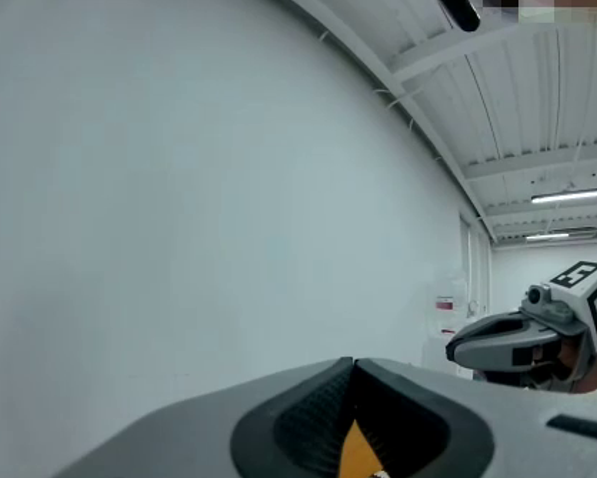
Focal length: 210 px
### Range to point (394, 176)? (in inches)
About 58.9 inches.

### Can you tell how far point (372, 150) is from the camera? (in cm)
About 135.0 centimetres.

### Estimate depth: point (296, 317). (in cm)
About 87.7 centimetres.

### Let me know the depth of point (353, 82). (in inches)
About 51.9 inches.

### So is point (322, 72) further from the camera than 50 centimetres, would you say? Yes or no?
Yes.

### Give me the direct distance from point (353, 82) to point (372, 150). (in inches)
About 21.1 inches.

